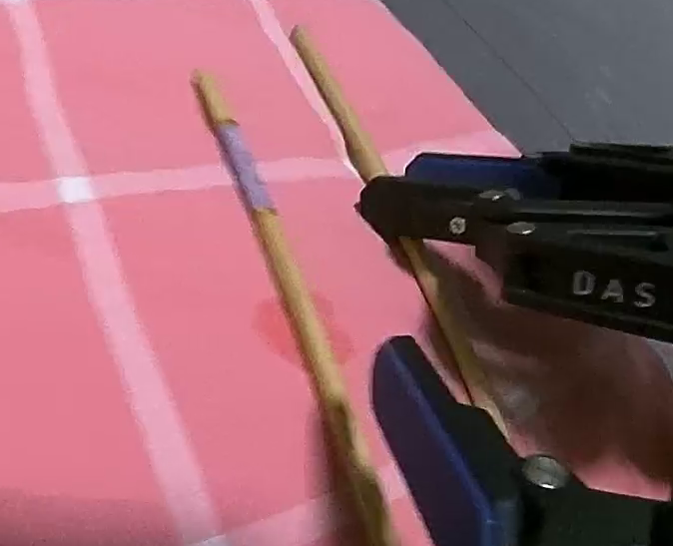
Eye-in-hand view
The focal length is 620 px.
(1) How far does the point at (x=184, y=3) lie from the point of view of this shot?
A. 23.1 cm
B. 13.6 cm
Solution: A
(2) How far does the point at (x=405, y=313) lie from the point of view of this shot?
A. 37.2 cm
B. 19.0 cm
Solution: B
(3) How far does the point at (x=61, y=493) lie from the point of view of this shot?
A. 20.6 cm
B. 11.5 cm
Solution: B
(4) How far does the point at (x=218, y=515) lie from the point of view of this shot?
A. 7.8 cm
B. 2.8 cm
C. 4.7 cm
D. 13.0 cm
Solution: D
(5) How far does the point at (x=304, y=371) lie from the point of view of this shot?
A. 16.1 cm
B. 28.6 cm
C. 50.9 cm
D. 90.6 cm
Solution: A
